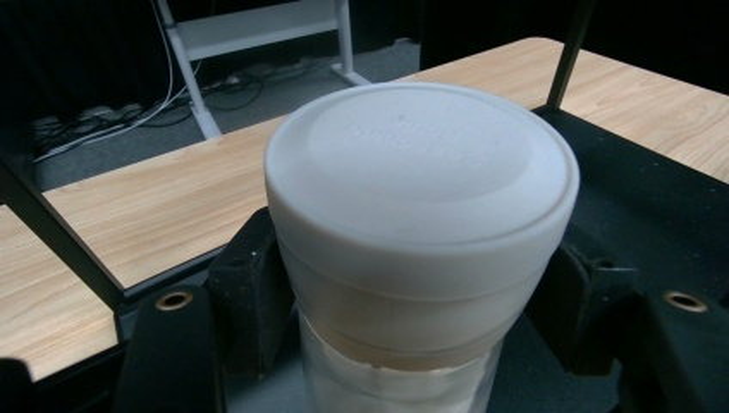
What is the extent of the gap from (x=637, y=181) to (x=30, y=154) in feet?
6.24

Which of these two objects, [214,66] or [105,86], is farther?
[214,66]

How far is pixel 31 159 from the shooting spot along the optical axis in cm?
142.3

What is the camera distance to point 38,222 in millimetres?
162

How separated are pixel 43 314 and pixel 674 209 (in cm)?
41.1

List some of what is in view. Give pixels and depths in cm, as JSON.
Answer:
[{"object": "jar", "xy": [422, 233], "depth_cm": 4.8}]

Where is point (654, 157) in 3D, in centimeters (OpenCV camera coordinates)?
(23.2, -4.0, 29.7)

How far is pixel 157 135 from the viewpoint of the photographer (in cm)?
156.8

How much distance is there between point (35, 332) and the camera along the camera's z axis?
0.21 metres

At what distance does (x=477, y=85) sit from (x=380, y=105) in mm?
400

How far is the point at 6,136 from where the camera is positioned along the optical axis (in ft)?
4.48

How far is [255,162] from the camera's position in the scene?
0.33 metres

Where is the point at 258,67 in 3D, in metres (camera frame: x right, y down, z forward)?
(-0.559, -0.733, 1.962)

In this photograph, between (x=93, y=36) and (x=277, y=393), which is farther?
(x=93, y=36)

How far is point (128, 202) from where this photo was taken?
0.29 metres

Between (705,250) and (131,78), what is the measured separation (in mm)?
1935

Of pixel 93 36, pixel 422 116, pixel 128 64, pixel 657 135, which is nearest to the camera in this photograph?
pixel 422 116

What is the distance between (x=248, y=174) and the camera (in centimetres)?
31.7
